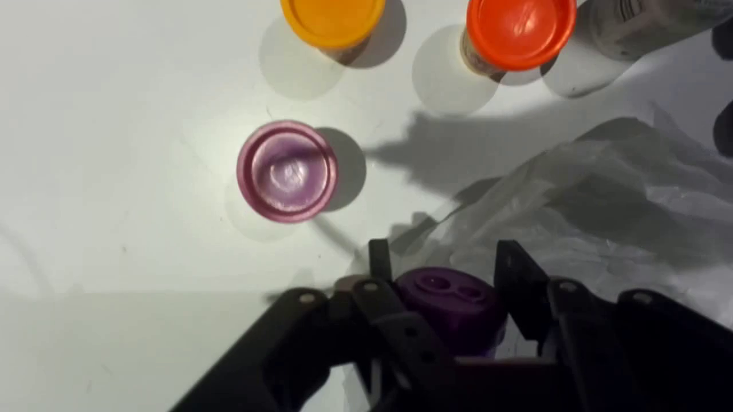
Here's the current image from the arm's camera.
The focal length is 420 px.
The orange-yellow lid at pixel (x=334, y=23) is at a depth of 0.205 m.
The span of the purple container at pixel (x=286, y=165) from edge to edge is 0.050 m.
